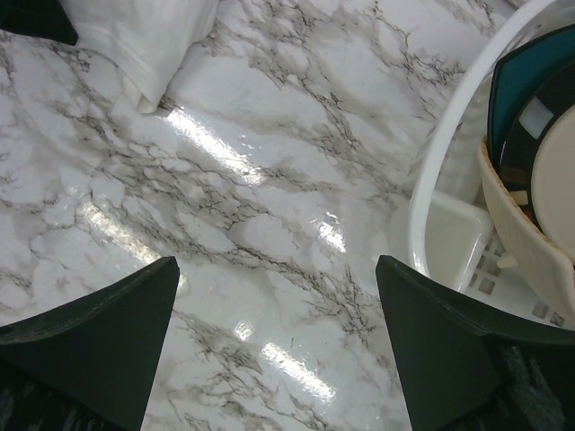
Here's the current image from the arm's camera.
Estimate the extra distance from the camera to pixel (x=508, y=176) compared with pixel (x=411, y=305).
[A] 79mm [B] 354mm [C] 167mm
[C]
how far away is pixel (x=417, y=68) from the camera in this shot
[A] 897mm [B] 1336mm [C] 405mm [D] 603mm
[C]
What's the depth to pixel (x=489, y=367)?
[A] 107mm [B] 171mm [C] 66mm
[C]
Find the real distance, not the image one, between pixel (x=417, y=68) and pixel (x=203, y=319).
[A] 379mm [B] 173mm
[A]
